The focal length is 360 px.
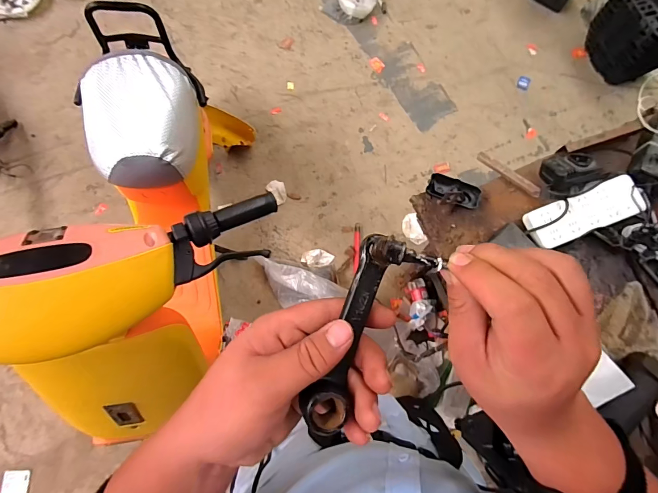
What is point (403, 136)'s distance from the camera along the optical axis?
168.5cm

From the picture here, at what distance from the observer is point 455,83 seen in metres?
1.782

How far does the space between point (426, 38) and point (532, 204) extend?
1473 millimetres

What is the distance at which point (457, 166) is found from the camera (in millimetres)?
1657

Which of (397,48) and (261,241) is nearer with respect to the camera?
(261,241)

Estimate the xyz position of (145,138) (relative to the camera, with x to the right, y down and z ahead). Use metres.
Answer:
(-0.470, -0.277, 0.917)

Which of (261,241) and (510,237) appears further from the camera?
(261,241)

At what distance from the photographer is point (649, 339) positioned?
0.655m

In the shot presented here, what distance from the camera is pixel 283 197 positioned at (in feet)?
5.191

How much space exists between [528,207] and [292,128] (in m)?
1.175

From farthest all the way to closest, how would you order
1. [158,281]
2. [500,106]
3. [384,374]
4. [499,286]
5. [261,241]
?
[500,106] → [261,241] → [158,281] → [384,374] → [499,286]

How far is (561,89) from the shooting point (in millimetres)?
1804

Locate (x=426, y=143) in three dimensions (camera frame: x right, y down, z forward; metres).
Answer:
(0.459, -0.482, 1.678)

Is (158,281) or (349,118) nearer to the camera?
(158,281)

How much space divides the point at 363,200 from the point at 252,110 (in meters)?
0.699

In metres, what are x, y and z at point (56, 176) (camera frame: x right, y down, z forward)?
(-1.206, -0.309, 1.583)

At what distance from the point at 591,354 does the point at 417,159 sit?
155.8 centimetres

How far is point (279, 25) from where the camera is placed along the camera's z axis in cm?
191.7

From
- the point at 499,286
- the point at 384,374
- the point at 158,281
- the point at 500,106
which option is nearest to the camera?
the point at 499,286

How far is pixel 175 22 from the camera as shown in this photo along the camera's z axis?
1910mm

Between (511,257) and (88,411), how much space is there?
2.438 ft

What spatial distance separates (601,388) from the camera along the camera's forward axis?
643 millimetres

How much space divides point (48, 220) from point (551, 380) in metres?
1.886
